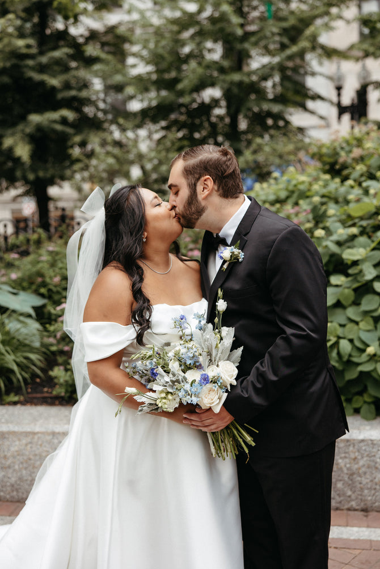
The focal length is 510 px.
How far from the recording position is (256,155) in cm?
1076

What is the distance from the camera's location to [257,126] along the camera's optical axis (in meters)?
13.8

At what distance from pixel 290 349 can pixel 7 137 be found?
43.4 ft

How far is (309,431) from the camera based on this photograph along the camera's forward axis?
240cm

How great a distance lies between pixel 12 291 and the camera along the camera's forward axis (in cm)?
565

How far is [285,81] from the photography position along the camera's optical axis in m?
13.4

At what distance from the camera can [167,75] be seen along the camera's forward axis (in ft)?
43.0

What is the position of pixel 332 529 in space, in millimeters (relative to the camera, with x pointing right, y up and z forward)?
(975, -1677, 3499)

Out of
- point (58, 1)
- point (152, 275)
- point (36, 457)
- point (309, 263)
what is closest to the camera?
point (309, 263)

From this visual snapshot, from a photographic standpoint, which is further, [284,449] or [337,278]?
[337,278]

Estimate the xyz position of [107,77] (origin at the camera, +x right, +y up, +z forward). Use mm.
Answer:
(-2154, 5411, 13328)

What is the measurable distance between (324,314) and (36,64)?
1364cm

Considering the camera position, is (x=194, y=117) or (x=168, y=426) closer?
(x=168, y=426)

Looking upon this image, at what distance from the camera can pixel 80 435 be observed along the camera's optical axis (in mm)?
2956

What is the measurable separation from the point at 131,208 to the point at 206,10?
11.7 metres

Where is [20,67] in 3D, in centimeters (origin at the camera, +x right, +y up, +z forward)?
(-450, 577, 1358)

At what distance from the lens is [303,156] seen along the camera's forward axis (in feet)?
29.8

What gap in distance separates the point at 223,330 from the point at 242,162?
9.50 m

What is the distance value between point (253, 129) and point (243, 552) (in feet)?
41.0

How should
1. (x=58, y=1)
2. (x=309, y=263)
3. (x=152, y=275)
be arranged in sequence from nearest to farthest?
(x=309, y=263) < (x=152, y=275) < (x=58, y=1)

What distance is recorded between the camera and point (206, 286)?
2.87 m

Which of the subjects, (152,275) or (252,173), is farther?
(252,173)

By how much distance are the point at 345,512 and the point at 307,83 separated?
23.6 m
